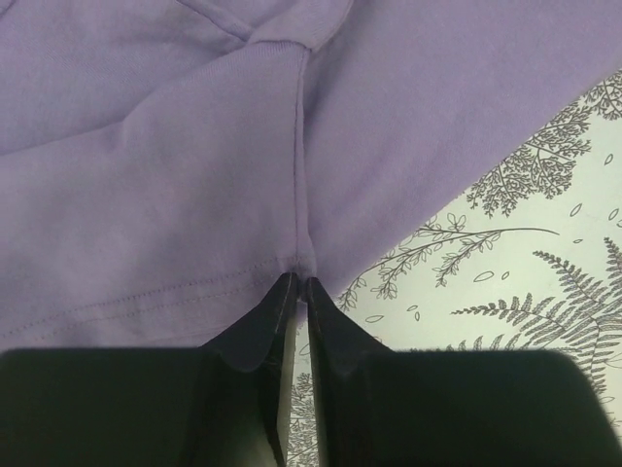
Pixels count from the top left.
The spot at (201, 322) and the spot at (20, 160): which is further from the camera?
spot at (201, 322)

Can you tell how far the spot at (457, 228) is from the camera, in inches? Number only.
6.1

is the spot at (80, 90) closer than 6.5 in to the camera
yes

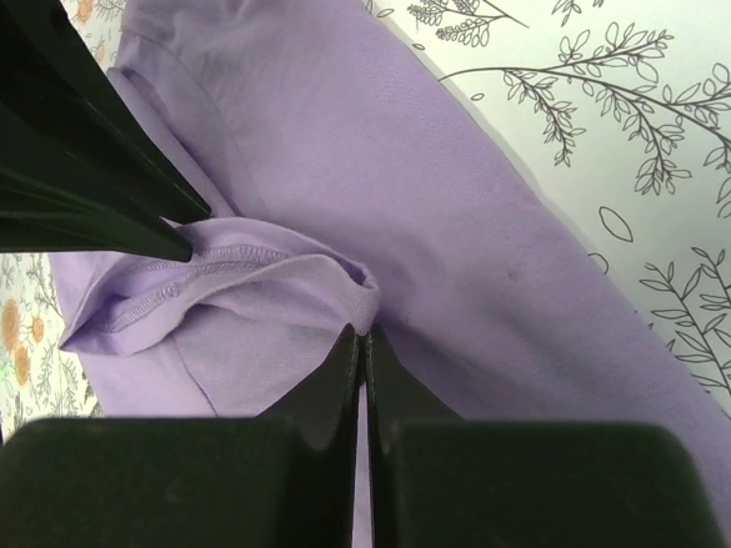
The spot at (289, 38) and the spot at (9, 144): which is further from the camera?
spot at (289, 38)

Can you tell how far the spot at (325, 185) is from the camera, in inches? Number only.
6.9

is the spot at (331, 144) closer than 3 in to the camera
no

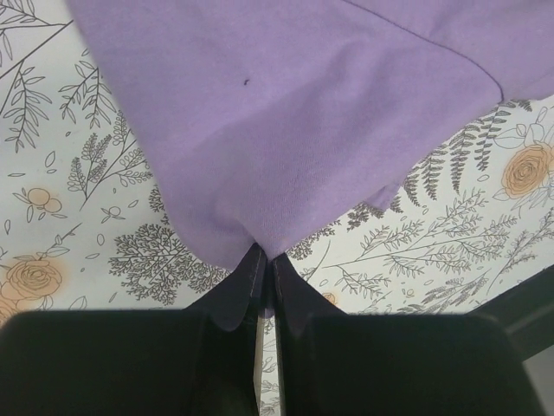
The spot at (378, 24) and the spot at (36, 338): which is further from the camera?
spot at (378, 24)

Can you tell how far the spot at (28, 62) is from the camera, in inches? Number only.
5.8

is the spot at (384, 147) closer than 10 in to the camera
yes

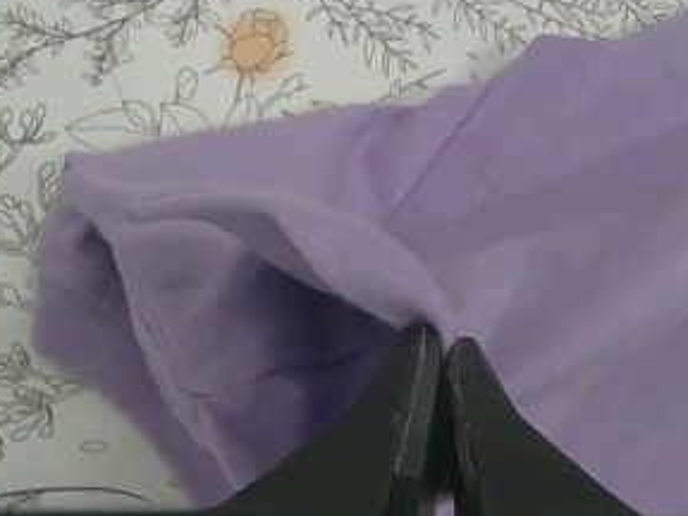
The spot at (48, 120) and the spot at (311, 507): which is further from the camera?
spot at (48, 120)

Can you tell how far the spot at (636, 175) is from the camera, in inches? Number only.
10.9

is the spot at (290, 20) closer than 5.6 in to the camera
no

